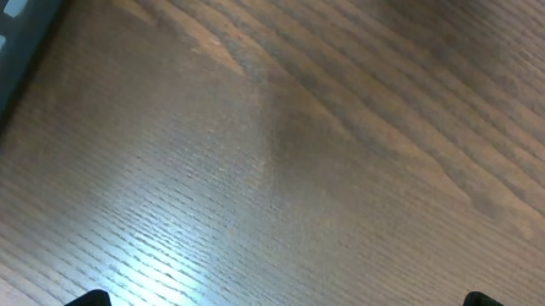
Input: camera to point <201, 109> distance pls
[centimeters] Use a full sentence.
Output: The distance from the camera to point <201, 109> is 24.0 centimeters.
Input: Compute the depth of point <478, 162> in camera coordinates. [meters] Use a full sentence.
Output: Point <478, 162> has a depth from the camera of 0.243 meters.
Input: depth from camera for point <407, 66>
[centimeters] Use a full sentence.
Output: The camera sees point <407, 66> at a depth of 24.2 centimeters.
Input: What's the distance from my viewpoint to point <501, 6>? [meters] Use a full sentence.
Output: The depth of point <501, 6> is 0.244 meters.
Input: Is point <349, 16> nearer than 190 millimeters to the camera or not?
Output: nope
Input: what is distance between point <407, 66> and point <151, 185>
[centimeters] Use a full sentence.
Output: Point <407, 66> and point <151, 185> sit about 17.1 centimeters from each other.
